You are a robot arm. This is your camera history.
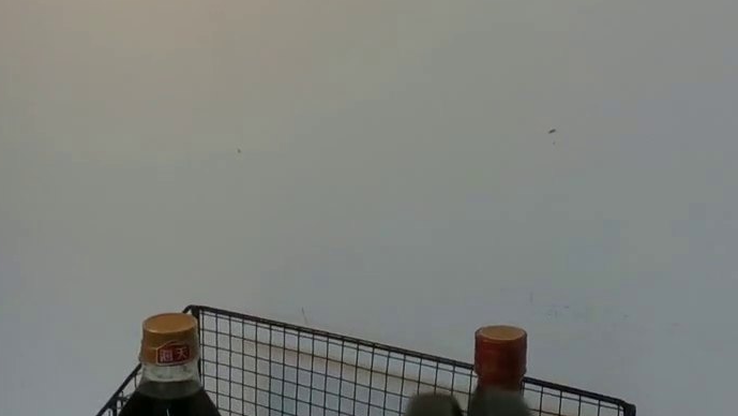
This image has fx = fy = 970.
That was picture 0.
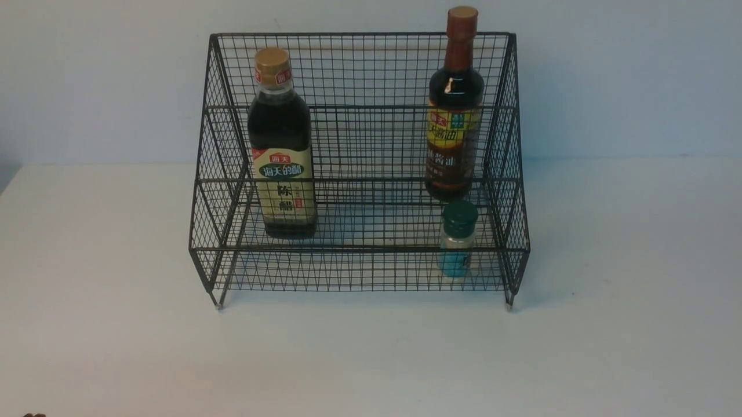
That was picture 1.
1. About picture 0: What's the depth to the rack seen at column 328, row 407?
77.9 cm
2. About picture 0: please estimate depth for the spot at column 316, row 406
78.6 cm
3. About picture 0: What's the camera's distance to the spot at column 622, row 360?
63.6 cm
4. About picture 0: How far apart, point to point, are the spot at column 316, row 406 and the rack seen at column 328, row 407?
1.2 cm
